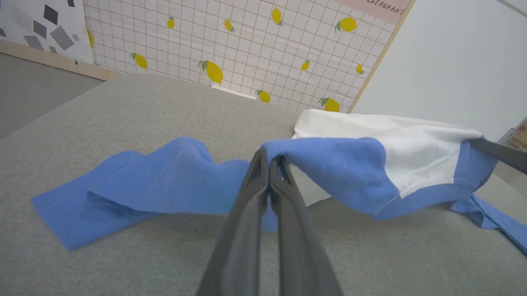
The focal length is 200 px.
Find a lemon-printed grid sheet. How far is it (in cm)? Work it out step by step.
Location: (288, 52)
Opposite edges: (94, 44), (377, 58)
Apparent size = √((377 - 94)² + (58 - 44)²) = 283 px
Real size ≈ 125.8 cm
Distance from the camera = focal length × real size / apparent size = 200 × 125.8 / 283 = 88.9 cm
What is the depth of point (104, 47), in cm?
88.8
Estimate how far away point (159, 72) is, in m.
0.940
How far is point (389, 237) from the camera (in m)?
0.244
